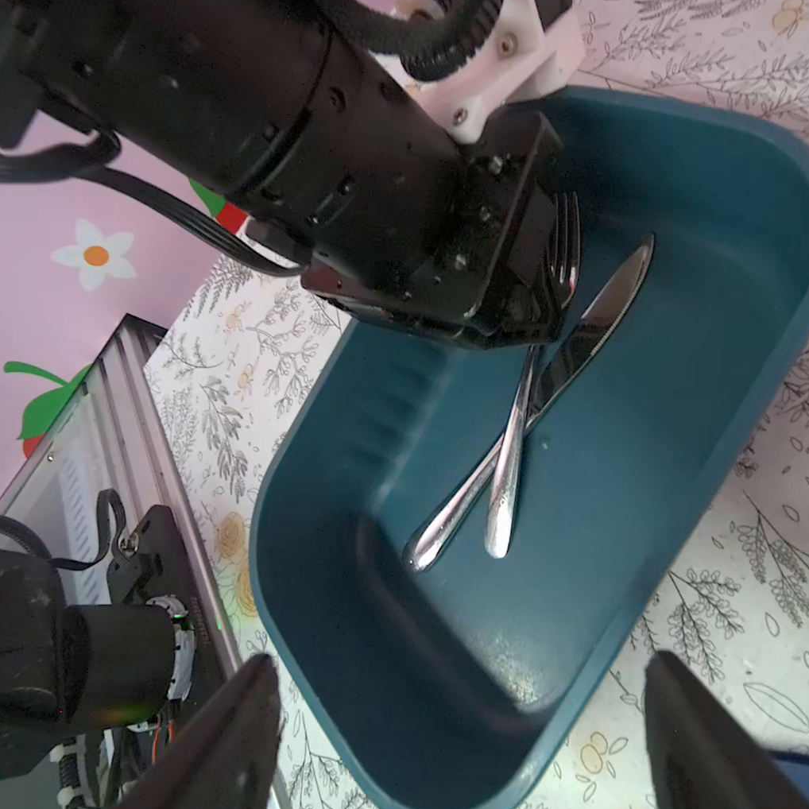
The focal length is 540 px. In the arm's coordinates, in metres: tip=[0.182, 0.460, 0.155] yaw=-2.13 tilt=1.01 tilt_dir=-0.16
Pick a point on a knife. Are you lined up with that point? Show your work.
Knife: pixel (611, 296)
Spot straight below the gripper: (590, 668)
Gap right in the image ≈ 0.007 m
Gap up in the image ≈ 0.141 m
Image right, in the arm's axes = (cos(yaw), sin(yaw)) = (cos(-2.13), sin(-2.13)) = (-0.531, -0.848)
Image up, in the arm's axes = (-sin(yaw), cos(yaw)) = (0.848, -0.531)
Move = gap right * image right + gap up * image up = 0.007 * (-0.531, -0.848) + 0.141 * (0.848, -0.531) = (0.116, -0.081) m
Target = tip + move = (0.182, 0.460) + (0.116, -0.081) = (0.298, 0.379) m
Length of the move = sqrt(0.116^2 + (-0.081)^2) = 0.141 m
Lined up (within 0.02 m)? 0.141 >= 0.02, so no
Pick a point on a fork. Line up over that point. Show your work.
Fork: pixel (504, 495)
Spot straight below the gripper: (590, 668)
Gap right in the image ≈ -0.052 m
Gap up in the image ≈ 0.063 m
Image right, in the arm's axes = (cos(yaw), sin(yaw)) = (cos(-2.13), sin(-2.13)) = (-0.531, -0.848)
Image up, in the arm's axes = (-sin(yaw), cos(yaw)) = (0.848, -0.531)
Move = gap right * image right + gap up * image up = -0.052 * (-0.531, -0.848) + 0.063 * (0.848, -0.531) = (0.081, 0.011) m
Target = tip + move = (0.182, 0.460) + (0.081, 0.011) = (0.263, 0.471) m
Length of the move = sqrt(0.081^2 + 0.011^2) = 0.082 m
Already lined up (within 0.02 m)? 0.082 >= 0.02, so no
